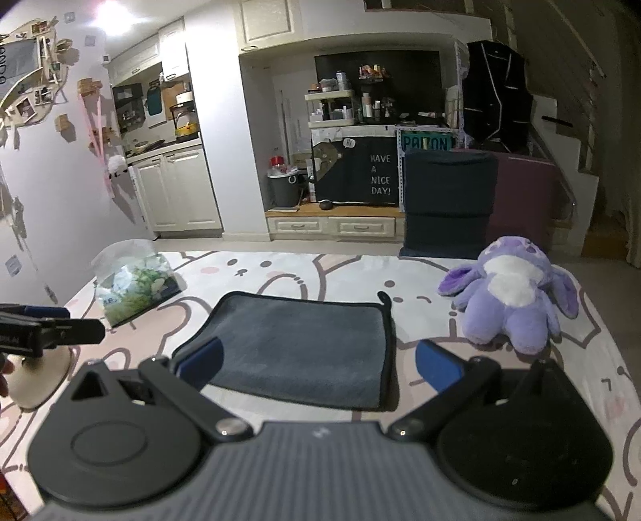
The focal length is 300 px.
the surface at 317,213 ↔ the surface at 557,298 distance - 1.9 meters
measured distance the surface at 504,175 to the surface at 331,153 - 1.2 meters
the surface at 506,249 vs the surface at 317,213 closest - the surface at 506,249
3D distance between the surface at 150,396 and the surface at 373,37 - 2.1 meters
the surface at 331,153 compared to the surface at 504,175, nearer - the surface at 504,175
distance camera to the surface at 373,37 - 1.5 meters
depth order the surface at 557,298 vs the surface at 150,396 - farther - the surface at 557,298
